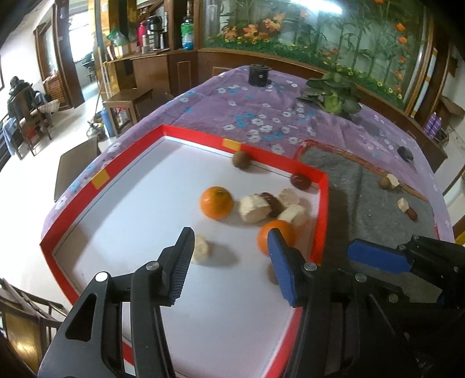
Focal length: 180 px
Imagine the robot picked up the black cup and placed it at the pale chunk. Would it have moved the object closer to the camera or farther from the camera?
=> closer
In the wrist camera image, does the red-rimmed white tray at [273, 162] need to be moved right or left to be at the pale chunk?
=> left
To reach the potted plant, does the brown round fruit at [241, 159] need to go left or right, judging by the image?
=> right
